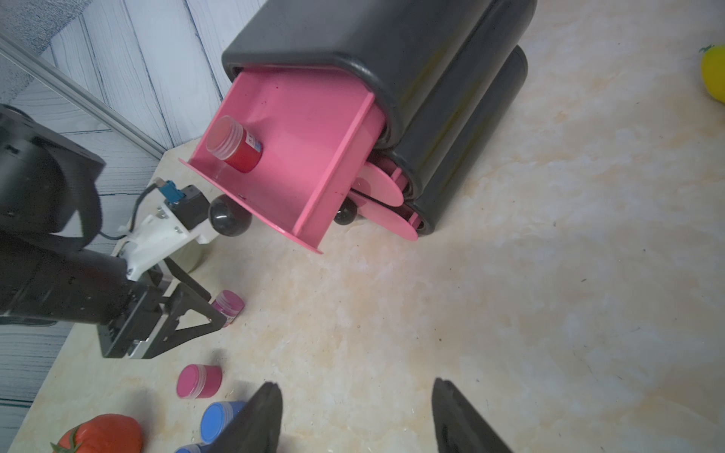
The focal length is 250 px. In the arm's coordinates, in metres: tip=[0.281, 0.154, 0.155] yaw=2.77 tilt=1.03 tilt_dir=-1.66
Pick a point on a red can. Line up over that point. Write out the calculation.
Red can: pixel (232, 145)
Where the gripper would land: (431, 387)
Gap right in the picture ≈ -0.111 m
Gap up in the picture ≈ 0.160 m
Picture right, in the arm's axes = (cos(yaw), sin(yaw)) = (cos(2.77), sin(2.77)) = (-0.932, 0.363)
Picture up, in the arm's axes = (-sin(yaw), cos(yaw)) = (-0.363, -0.932)
Move = gap right × picture right + gap up × picture up = -0.111 × (-0.932, 0.363) + 0.160 × (-0.363, -0.932) = (0.045, -0.189) m
New position = tip + move = (0.281, 0.154) + (0.045, -0.189) = (0.326, -0.035) m
Length of the move = √(0.045² + (-0.189)²) = 0.194 m
Lined up before the move (within 0.02 m)? 0.194 ≥ 0.02, so no
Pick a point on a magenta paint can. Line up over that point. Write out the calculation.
Magenta paint can: pixel (200, 378)
Where the gripper would land: (431, 387)
Gap right in the picture ≈ -0.242 m
Gap up in the picture ≈ 0.007 m
Picture right, in the arm's axes = (cos(yaw), sin(yaw)) = (cos(2.77), sin(2.77)) = (-0.932, 0.363)
Picture up, in the arm's axes = (-sin(yaw), cos(yaw)) = (-0.363, -0.932)
Move = gap right × picture right + gap up × picture up = -0.242 × (-0.932, 0.363) + 0.007 × (-0.363, -0.932) = (0.223, -0.094) m
New position = tip + move = (0.281, 0.154) + (0.223, -0.094) = (0.504, 0.060) m
Length of the move = √(0.223² + (-0.094)²) = 0.242 m
Lined up before the move (within 0.02 m)? 0.242 ≥ 0.02, so no
